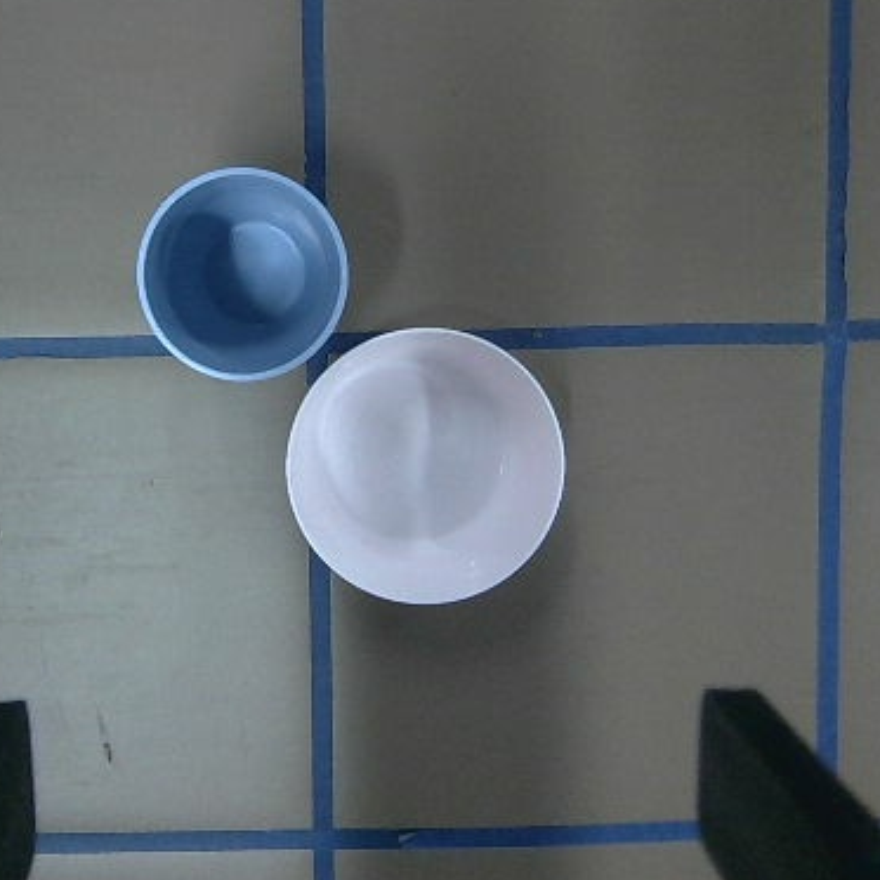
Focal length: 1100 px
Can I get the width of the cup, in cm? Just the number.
9.0
